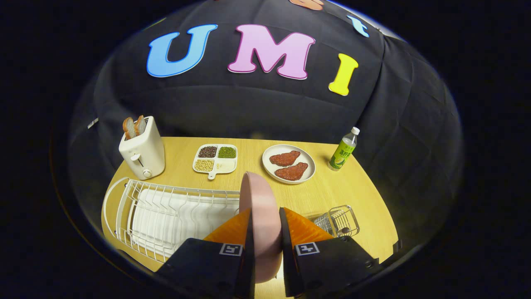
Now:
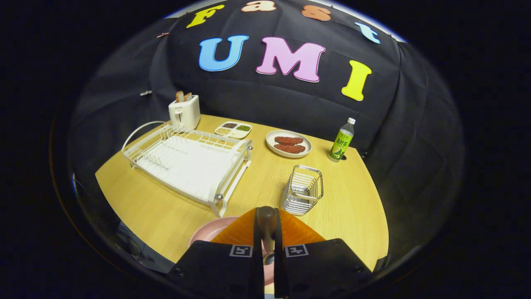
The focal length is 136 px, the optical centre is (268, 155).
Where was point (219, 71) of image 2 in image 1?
[176, 75]
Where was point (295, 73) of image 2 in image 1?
[279, 69]
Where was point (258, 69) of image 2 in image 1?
[230, 66]
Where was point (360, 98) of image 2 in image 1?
[345, 92]
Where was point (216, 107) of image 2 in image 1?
[179, 123]
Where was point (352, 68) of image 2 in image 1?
[340, 62]
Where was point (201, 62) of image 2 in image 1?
[150, 67]
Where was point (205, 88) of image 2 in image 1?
[161, 101]
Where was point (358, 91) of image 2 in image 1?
[344, 86]
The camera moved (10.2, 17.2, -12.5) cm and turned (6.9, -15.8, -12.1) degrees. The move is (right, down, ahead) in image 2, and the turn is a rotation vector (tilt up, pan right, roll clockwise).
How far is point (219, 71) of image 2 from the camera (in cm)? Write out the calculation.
Match in image 1: (176, 75)
Lens distortion: too large to triangulate
Depth ~ 58.3 cm
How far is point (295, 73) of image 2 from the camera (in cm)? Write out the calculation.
Match in image 1: (279, 69)
Lens distortion: too large to triangulate
Depth ~ 56.6 cm
